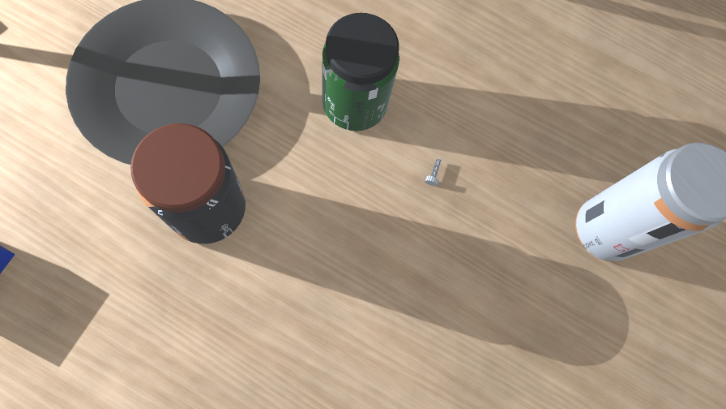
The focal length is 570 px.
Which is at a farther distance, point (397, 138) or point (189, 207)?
point (397, 138)

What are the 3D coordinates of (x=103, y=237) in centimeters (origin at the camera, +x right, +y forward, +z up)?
(-23.2, 50.9, -2.9)

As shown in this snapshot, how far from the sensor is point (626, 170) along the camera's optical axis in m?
0.56

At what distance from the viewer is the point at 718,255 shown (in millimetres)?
546

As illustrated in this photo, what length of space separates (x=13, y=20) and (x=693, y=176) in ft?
2.02

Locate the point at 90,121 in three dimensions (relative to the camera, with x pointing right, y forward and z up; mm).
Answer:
(-249, 521, 76)

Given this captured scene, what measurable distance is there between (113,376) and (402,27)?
426 mm

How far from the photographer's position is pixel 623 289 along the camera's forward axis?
53.0 cm

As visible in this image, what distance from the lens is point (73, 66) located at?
1.740 feet

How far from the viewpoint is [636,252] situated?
0.49 m

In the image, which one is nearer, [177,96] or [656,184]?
[656,184]

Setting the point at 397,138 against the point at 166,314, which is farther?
the point at 397,138

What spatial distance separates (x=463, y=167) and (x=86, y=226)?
35.1 cm

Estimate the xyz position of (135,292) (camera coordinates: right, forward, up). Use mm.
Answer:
(-198, 498, -77)

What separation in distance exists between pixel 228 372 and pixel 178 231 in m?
0.13

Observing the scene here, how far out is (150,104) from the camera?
54.2 cm

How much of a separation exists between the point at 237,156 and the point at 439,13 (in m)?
0.26

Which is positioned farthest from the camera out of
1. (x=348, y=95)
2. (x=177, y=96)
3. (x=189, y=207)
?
(x=177, y=96)

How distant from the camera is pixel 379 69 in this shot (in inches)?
17.86

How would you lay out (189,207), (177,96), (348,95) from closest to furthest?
(189,207) < (348,95) < (177,96)

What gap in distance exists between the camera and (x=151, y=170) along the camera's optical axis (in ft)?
1.34

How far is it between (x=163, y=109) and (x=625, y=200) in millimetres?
416

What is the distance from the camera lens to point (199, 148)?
1.364 ft
